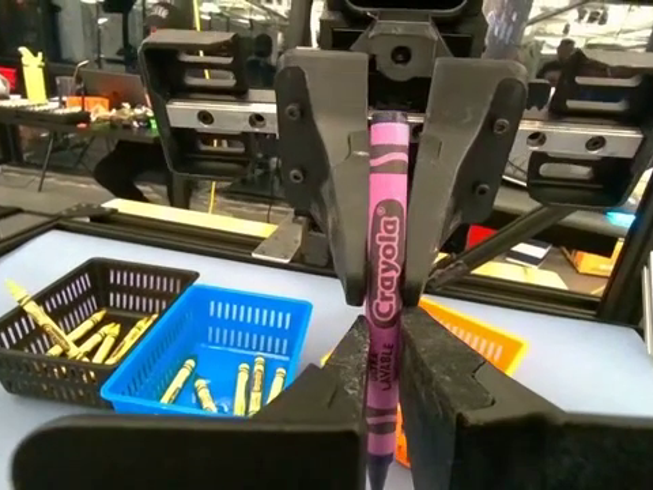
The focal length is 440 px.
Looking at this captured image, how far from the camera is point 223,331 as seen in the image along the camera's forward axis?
0.404 metres

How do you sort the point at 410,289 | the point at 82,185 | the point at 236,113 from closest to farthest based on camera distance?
the point at 410,289 → the point at 236,113 → the point at 82,185

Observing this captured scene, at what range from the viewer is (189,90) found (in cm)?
17.4

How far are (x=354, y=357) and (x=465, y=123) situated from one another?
0.290 ft

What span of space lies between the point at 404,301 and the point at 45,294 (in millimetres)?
367

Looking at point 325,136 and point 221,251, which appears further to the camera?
point 221,251

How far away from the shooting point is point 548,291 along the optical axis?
0.560 m

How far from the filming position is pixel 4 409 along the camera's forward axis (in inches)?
12.40

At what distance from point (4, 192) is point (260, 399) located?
3.516 metres

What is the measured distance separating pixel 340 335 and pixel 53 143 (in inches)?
153.91

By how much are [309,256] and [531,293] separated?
285 millimetres

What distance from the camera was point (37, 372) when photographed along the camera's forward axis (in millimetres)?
303

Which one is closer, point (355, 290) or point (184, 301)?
point (355, 290)

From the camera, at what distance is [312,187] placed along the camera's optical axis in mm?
163

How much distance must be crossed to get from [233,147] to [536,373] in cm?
37.4

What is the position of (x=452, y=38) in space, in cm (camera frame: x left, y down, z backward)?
(-4.5, -7.5, -16.0)

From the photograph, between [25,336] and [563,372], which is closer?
[25,336]

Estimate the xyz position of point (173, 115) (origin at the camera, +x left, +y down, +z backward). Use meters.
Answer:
(0.059, -0.050, -0.170)

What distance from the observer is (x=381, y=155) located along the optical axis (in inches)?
3.88

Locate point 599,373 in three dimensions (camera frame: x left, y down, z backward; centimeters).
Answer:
(-26.6, 12.6, -42.7)

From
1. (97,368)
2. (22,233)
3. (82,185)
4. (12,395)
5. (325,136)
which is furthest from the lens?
(82,185)

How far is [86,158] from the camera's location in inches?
143.43

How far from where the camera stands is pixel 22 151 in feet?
11.659
